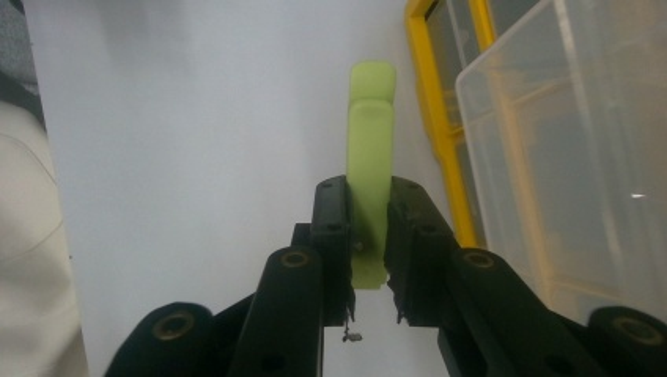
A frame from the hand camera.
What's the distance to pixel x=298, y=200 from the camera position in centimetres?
33.3
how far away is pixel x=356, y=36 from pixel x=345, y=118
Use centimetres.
8.7
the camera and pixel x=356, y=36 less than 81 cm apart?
Yes
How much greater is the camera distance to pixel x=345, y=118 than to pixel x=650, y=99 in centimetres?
19.8
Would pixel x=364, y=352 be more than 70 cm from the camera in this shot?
No
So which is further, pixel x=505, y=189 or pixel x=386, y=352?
pixel x=386, y=352
